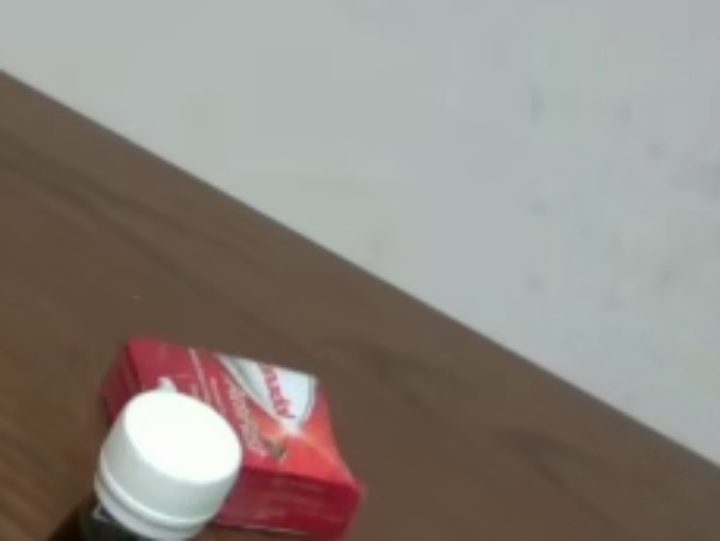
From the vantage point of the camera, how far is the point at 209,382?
1.279 ft

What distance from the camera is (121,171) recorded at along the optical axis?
60.7 centimetres

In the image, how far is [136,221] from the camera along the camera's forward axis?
0.56m

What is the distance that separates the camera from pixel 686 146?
595 mm

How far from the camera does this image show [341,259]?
64.8 centimetres

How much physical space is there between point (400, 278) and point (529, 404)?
0.11m

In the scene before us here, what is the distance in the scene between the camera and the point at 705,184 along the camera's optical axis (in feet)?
1.96

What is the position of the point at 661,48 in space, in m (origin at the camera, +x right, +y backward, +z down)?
(0.151, -0.581, -0.115)

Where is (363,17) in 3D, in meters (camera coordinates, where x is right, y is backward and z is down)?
(-0.002, -0.602, -0.144)

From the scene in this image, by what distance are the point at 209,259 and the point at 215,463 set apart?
35.0 cm

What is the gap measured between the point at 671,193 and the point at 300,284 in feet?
0.67

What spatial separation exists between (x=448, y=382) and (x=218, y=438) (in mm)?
354

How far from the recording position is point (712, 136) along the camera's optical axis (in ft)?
1.94

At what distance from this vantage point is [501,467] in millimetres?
525

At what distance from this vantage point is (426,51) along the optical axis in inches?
23.70

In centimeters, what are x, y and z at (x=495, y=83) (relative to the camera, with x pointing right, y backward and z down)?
(7.0, -60.1, -10.3)
